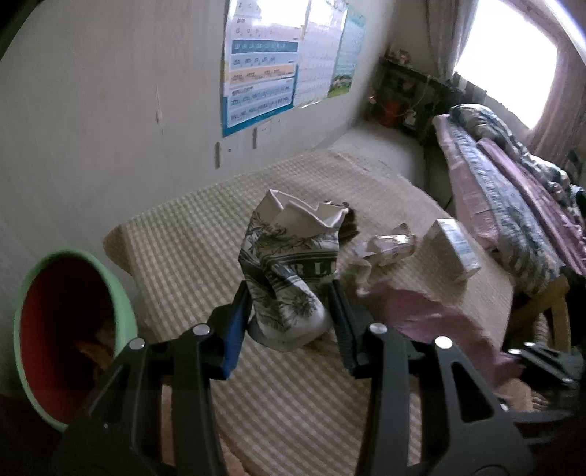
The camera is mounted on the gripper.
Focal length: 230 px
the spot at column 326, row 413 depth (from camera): 0.164m
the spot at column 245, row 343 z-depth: 0.204m
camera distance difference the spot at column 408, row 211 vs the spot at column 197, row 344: 0.323m
